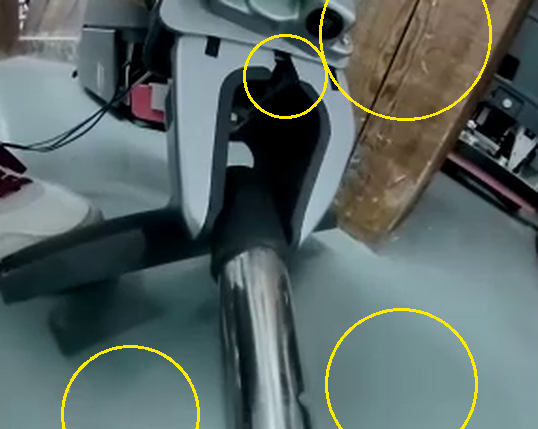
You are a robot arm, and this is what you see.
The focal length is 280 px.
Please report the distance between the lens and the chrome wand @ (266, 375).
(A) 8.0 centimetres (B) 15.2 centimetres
(A) 8.0 centimetres
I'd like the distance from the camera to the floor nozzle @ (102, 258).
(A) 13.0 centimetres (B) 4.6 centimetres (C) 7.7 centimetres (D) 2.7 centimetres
(A) 13.0 centimetres
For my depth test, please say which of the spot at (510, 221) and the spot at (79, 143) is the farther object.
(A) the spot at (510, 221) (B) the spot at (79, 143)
(A) the spot at (510, 221)
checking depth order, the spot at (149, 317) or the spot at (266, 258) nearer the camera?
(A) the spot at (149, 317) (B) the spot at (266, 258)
(B) the spot at (266, 258)
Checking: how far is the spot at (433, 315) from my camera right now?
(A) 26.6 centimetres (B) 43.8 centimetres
(A) 26.6 centimetres
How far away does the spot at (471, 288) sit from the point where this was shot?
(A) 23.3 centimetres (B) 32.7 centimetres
(B) 32.7 centimetres
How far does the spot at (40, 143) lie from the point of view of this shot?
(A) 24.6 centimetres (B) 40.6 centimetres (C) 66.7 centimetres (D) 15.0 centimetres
(B) 40.6 centimetres
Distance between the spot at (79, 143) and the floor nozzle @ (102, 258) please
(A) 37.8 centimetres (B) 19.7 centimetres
(A) 37.8 centimetres
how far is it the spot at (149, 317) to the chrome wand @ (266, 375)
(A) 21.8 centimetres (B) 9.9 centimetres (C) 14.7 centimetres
(C) 14.7 centimetres
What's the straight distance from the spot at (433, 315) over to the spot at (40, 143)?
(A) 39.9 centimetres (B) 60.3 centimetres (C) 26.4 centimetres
(B) 60.3 centimetres
